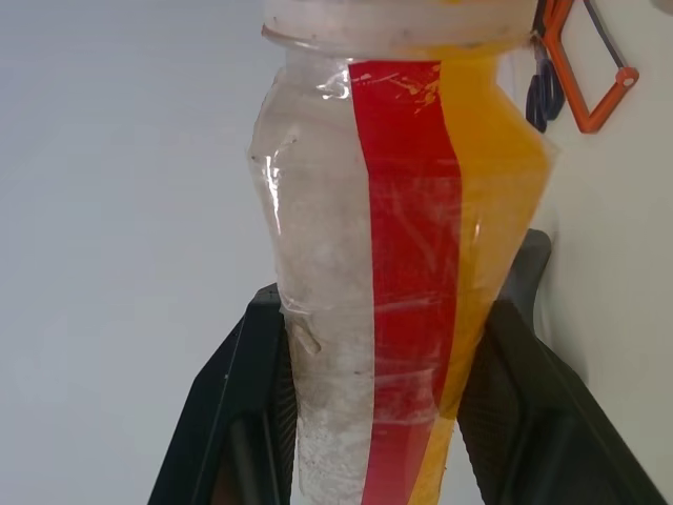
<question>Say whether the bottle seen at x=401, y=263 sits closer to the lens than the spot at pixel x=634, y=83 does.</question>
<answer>Yes</answer>
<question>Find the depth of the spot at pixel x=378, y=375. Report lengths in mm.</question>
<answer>The spot at pixel x=378, y=375 sits about 71mm away.</answer>
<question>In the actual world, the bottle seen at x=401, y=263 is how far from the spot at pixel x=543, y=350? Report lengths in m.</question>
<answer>The distance is about 0.027m.</answer>
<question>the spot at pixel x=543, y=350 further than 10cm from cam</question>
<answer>No</answer>
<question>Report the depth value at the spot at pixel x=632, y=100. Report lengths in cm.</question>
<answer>About 34.1cm from the camera.</answer>
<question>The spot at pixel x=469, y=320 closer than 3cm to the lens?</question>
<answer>No</answer>
